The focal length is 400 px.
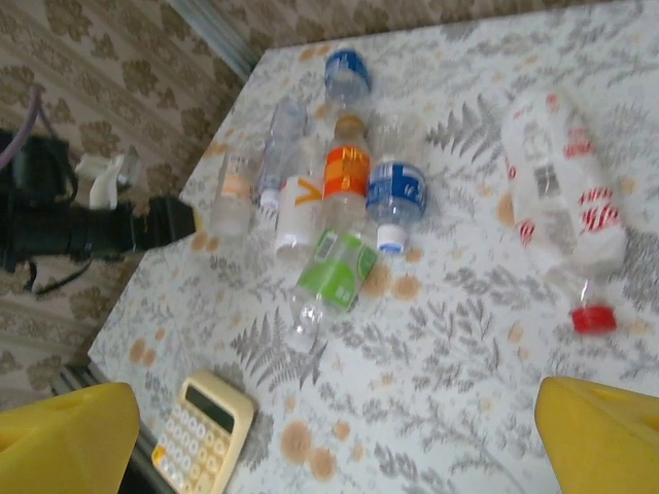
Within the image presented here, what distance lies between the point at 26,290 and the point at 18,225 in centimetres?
39.2

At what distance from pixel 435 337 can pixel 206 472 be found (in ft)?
0.977

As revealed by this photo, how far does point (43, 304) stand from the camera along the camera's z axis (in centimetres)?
71.1

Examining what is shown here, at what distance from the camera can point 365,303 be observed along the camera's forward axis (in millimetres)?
456

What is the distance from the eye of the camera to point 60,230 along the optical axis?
0.412 metres

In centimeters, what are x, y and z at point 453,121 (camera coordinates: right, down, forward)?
(15.0, -15.5, 49.7)

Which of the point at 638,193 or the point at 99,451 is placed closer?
the point at 99,451

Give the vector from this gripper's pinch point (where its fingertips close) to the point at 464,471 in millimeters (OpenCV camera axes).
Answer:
(110, 153, 240)

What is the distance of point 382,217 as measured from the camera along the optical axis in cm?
44.4

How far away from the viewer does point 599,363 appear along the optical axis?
315mm

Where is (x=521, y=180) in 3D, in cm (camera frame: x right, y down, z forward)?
(18.1, -6.3, 38.3)

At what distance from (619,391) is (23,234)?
474 mm

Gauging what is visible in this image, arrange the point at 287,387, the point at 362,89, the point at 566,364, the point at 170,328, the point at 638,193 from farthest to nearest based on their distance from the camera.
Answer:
the point at 170,328, the point at 362,89, the point at 287,387, the point at 638,193, the point at 566,364

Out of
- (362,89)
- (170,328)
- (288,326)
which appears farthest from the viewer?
(170,328)

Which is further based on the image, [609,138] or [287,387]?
[287,387]

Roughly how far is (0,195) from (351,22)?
565 mm

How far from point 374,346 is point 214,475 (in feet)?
0.751

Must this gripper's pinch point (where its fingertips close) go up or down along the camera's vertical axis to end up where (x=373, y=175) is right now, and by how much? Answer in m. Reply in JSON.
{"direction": "up", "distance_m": 0.116}

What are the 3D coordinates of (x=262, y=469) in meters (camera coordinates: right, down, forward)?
(-0.077, 0.245, 0.437)

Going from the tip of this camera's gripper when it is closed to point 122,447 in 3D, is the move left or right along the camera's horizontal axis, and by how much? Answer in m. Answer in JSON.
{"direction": "left", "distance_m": 0.048}

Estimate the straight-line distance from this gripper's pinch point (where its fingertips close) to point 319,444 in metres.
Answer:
0.362

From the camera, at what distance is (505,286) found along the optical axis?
0.380 m

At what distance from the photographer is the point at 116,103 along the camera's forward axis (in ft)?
2.418

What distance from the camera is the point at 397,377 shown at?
1.310 feet

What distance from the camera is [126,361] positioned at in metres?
0.658

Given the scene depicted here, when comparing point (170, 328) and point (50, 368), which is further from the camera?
point (50, 368)

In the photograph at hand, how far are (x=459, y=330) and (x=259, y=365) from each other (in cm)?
25.1
